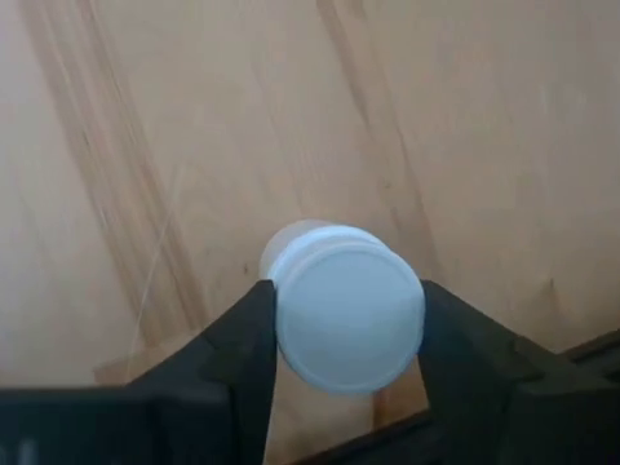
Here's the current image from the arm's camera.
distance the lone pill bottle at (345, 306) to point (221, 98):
0.101 m
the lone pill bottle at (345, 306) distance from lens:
0.099 m
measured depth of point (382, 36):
0.166 m
